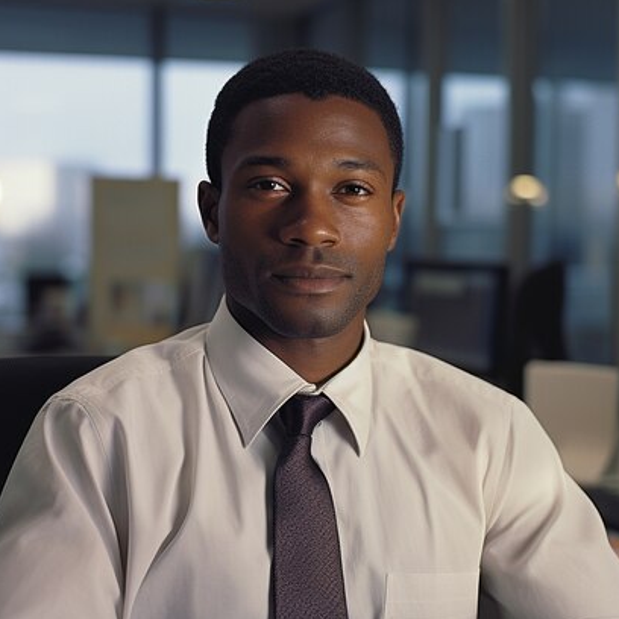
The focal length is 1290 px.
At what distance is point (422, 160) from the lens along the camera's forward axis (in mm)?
5799

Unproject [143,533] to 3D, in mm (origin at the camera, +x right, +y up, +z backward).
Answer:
(-168, -226, -1294)

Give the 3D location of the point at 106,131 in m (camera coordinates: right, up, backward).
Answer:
(-1.14, 1.01, -7.31)

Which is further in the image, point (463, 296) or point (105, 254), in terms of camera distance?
point (105, 254)

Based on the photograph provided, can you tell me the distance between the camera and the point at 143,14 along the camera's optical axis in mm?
7398

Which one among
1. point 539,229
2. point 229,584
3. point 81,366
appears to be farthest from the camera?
point 539,229

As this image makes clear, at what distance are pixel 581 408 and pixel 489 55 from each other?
107 inches

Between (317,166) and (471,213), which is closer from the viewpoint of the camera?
(317,166)

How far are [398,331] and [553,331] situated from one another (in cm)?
92

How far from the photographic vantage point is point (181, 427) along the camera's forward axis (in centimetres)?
136

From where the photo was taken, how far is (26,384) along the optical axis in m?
1.51

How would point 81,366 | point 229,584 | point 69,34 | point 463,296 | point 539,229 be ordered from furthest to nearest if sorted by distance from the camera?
point 69,34 > point 539,229 > point 463,296 > point 81,366 > point 229,584

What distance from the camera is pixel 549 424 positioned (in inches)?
110

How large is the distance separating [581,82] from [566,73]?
137 mm

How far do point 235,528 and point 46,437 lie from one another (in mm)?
215

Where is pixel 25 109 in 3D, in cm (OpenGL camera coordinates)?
(-158, 111, -719)

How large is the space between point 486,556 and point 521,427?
0.15 meters

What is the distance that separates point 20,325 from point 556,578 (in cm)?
603

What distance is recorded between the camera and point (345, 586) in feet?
4.44

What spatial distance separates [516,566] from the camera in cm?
141

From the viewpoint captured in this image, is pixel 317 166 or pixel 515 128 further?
pixel 515 128

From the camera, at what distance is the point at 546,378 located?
2806mm

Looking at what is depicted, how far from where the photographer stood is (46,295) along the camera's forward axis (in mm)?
6655
